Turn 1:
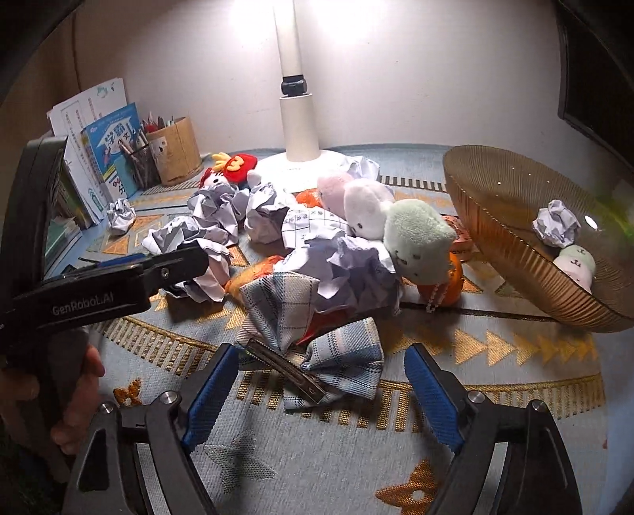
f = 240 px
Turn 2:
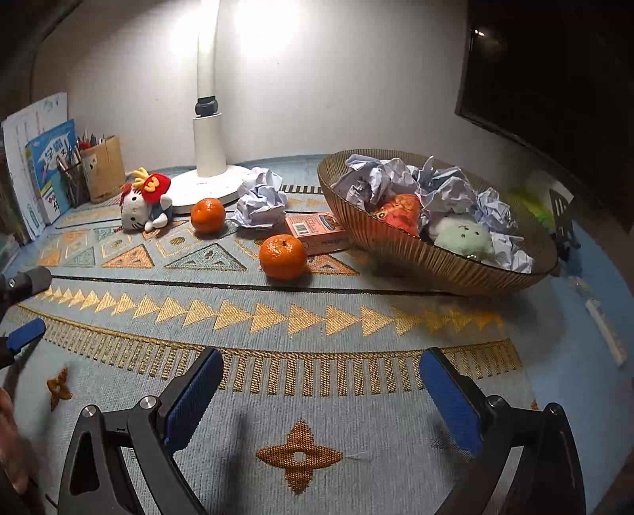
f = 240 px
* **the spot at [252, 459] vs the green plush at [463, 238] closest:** the spot at [252, 459]
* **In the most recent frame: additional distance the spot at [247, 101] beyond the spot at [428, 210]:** 106 millimetres
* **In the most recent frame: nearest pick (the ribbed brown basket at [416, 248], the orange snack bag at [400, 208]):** the ribbed brown basket
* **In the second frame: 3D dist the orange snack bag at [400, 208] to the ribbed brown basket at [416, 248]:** 71 millimetres
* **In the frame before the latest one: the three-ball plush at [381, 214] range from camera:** 130 millimetres
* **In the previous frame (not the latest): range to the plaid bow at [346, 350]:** 112 millimetres
